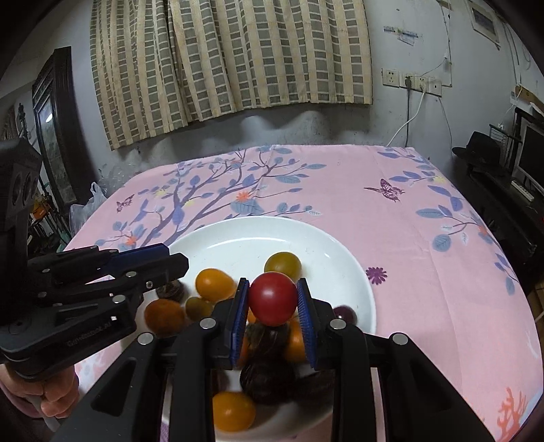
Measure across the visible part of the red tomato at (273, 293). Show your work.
Physical size ~ 3.1 cm
Edges: (273, 271), (273, 326)
Apparent size = 326 - 271 = 55 px
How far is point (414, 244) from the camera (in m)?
0.23
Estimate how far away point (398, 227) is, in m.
0.26
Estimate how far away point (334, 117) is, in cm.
82.4
